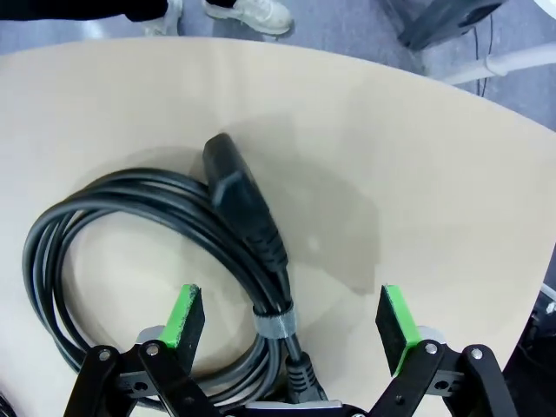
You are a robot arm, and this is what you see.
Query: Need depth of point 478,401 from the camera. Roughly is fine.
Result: I'd estimate 69 mm.
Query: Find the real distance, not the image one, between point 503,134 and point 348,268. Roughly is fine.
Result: Around 112 mm, point to point.
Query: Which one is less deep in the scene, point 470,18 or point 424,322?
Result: It looks like point 424,322 is nearer.
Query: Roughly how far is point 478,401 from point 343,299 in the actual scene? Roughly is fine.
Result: About 92 mm apart.
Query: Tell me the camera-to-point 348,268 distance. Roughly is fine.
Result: 152 mm from the camera.
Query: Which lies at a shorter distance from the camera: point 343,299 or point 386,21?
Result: The closer one is point 343,299.
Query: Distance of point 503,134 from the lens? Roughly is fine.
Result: The camera is 135 mm from point 503,134.
